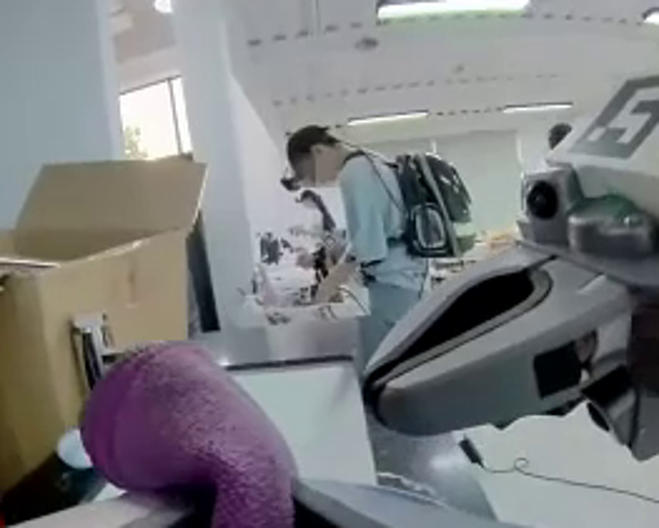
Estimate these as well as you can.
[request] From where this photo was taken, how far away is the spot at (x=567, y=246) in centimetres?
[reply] Approximately 16.0 cm
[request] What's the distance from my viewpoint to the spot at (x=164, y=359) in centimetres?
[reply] Approximately 10.0 cm
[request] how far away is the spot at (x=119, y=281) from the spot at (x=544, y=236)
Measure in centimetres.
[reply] Approximately 61.2 cm
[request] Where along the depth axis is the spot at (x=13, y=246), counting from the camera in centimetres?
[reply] Approximately 83.9 cm
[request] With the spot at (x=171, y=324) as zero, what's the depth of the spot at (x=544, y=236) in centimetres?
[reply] Approximately -61.7 cm
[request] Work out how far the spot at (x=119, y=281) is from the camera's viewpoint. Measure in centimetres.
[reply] Approximately 57.7 cm
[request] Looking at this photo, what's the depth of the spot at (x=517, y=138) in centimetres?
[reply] Approximately 510.0 cm
